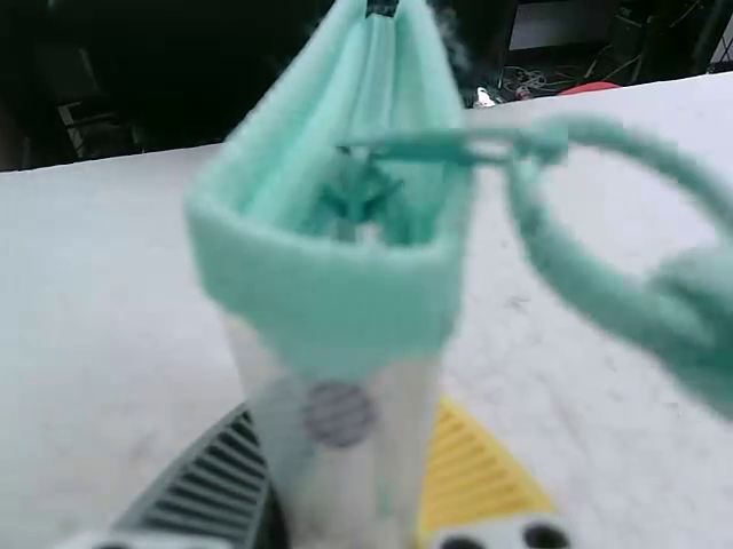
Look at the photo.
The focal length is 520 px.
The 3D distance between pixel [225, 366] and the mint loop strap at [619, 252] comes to 260 mm.
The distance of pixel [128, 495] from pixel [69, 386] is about 80 mm.
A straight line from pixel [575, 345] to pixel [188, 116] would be 500 mm long.
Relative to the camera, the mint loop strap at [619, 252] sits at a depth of 342 mm.
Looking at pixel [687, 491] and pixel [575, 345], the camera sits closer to pixel [687, 491].
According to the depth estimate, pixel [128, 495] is 239 mm from the camera.
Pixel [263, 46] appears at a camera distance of 534 mm.
